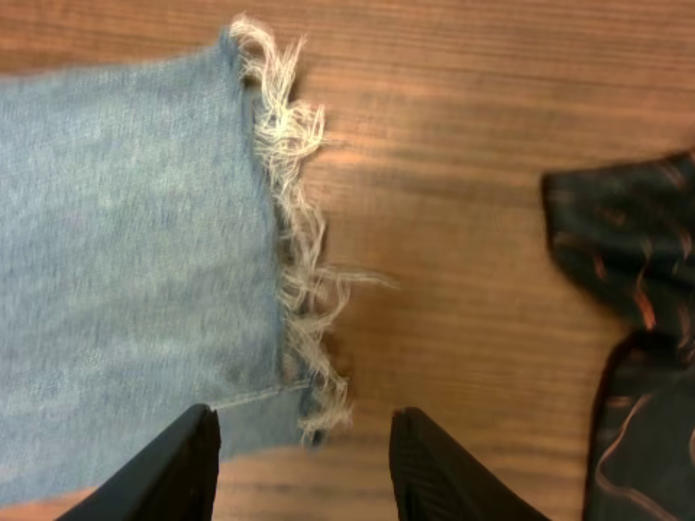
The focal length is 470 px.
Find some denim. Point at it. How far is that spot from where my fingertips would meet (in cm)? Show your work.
Where the fingertips would meet: pixel (301, 431), depth ≈ 9.5 cm
Denim: pixel (64, 310), depth ≈ 16.8 cm
Ahead = object depth - fingertip depth = 16.8 - 9.5 = 7.3 cm
Right of the fingertips ≈ -8.5 cm
Down from the fingertips ≈ -1.6 cm
Straight-line distance = sqrt(ahead^2 + right^2 + down^2) = sqrt(7.3^2 + (-8.5)^2 + (-1.6)^2) = 11.3 cm
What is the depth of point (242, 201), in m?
0.16
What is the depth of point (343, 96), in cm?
15.5
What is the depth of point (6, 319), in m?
0.17
